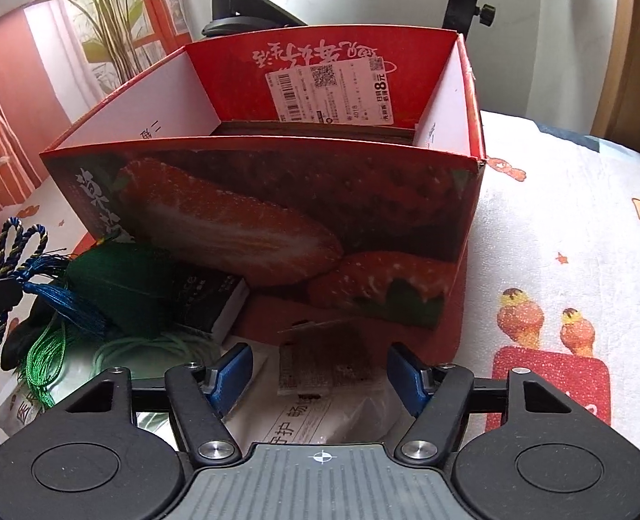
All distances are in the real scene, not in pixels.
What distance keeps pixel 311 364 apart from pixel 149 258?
11.8 centimetres

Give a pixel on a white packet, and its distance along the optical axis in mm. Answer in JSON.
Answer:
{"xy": [316, 421], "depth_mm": 140}

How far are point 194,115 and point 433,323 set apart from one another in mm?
331

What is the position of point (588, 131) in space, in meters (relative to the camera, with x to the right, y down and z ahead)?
(0.472, -0.231, 0.441)

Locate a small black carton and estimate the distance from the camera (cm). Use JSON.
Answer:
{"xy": [210, 301], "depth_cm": 21.4}

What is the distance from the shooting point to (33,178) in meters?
0.419

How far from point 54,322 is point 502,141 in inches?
18.14

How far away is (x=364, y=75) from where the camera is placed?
0.298 m

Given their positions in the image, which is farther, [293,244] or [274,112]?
[274,112]

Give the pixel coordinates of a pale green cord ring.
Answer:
[150, 347]

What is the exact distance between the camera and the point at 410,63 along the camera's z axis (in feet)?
0.903

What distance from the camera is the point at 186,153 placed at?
0.152m

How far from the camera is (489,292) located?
21.7 cm

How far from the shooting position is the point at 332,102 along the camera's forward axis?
33.2 cm

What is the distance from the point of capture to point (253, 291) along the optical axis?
0.238 meters

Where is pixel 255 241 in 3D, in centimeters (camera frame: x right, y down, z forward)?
(-3.6, -1.1, 19.0)

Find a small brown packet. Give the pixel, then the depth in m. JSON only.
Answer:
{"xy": [321, 361], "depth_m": 0.179}

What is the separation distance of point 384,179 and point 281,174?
0.147 feet

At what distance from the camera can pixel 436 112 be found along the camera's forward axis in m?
0.235

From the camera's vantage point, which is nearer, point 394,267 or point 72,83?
point 394,267

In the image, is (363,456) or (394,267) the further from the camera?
(394,267)
